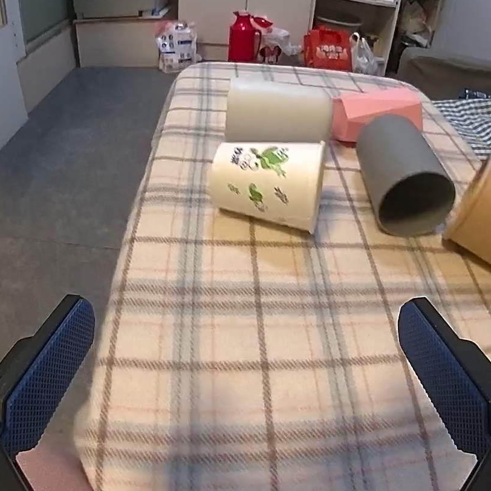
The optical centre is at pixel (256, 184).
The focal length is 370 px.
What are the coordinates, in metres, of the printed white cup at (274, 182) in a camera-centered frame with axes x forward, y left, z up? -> (0.264, -0.019, 0.007)
